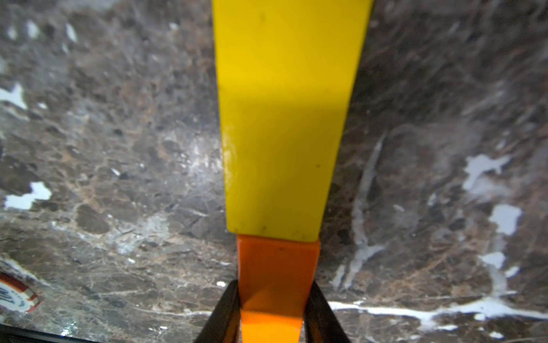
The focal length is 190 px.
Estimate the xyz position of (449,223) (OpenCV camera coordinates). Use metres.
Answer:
(0.066, 0.016, 0.071)

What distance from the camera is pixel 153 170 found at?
0.239ft

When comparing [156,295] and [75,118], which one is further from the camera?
[156,295]

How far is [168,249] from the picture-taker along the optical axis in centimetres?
9.3

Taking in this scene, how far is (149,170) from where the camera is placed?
73 millimetres

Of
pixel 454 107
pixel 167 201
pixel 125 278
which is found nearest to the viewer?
pixel 454 107

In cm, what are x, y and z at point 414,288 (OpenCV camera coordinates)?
(6.6, 4.8, 8.8)

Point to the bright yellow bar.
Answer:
(285, 119)

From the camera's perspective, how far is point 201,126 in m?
0.06

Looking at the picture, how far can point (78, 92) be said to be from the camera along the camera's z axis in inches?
2.44

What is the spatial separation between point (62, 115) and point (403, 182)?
119 millimetres

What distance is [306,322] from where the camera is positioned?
0.267 feet

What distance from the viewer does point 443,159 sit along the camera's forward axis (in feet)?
0.20

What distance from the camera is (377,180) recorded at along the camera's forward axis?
0.07 meters

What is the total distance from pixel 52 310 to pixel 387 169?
0.23 meters

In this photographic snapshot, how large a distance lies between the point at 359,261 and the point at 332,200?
0.109 feet

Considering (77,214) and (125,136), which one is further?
(77,214)

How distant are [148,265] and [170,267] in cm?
1.2
